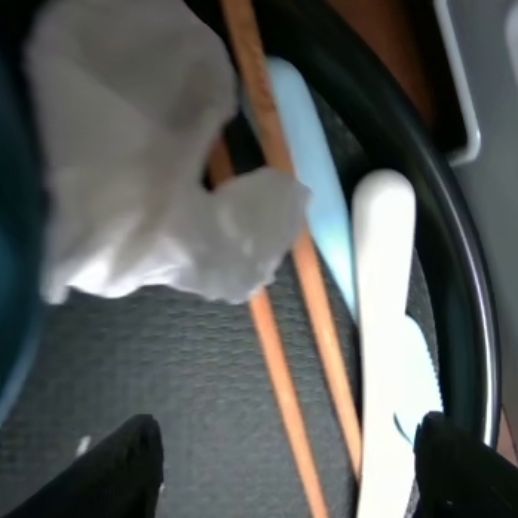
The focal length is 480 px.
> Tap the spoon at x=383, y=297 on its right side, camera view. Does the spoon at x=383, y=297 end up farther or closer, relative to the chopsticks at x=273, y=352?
closer
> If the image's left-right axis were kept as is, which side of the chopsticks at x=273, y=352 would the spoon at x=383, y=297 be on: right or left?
right
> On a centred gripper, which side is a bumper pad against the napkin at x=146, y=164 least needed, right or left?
right
